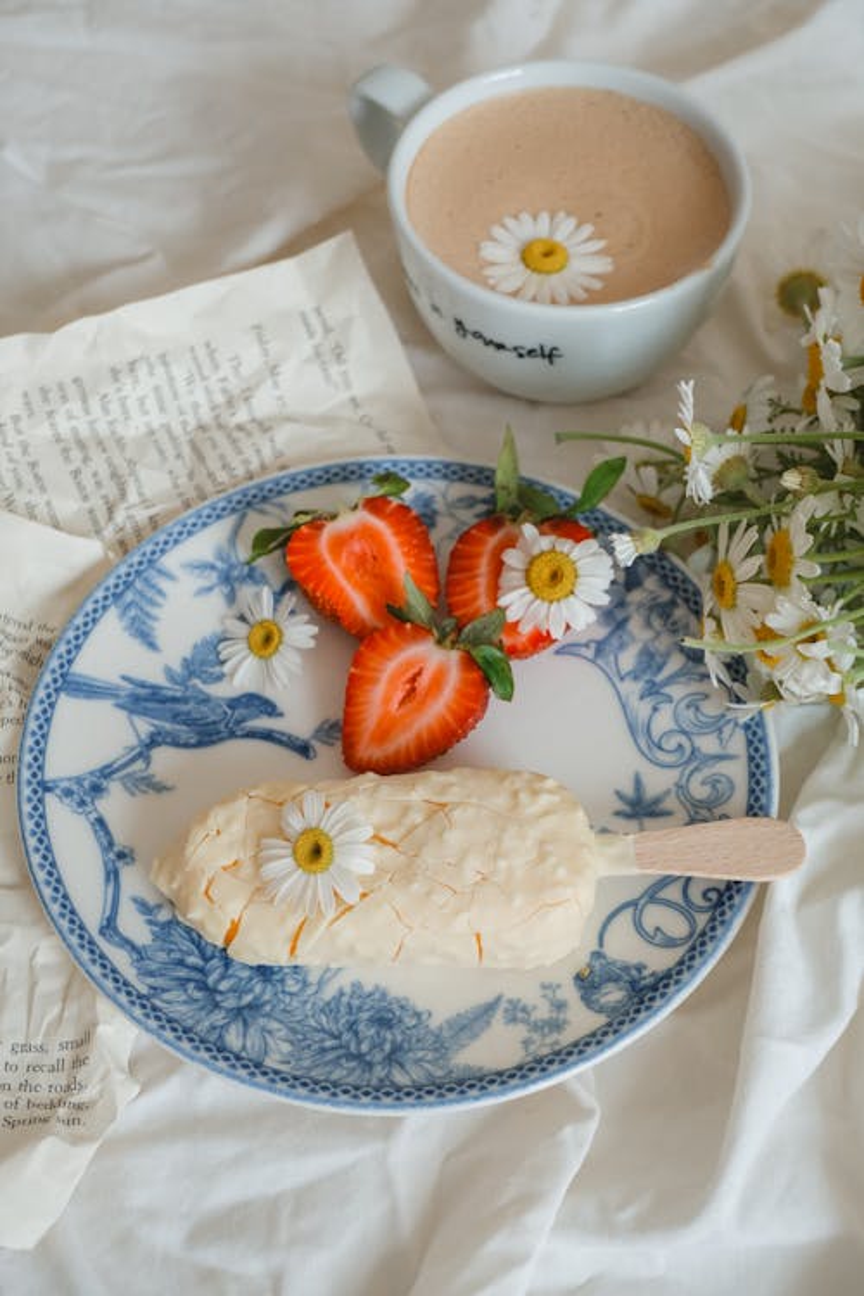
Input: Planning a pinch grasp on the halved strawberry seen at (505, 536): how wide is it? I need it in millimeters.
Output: roughly 36 millimeters
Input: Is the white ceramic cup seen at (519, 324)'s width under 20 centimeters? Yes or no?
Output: yes
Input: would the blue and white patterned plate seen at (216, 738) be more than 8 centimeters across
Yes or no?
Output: yes
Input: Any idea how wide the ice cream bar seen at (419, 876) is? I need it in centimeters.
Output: roughly 3.8 centimeters
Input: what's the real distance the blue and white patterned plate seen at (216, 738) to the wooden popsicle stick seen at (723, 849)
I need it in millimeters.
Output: roughly 117 millimeters
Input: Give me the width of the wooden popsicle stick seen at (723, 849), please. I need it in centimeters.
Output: roughly 1.2 centimeters
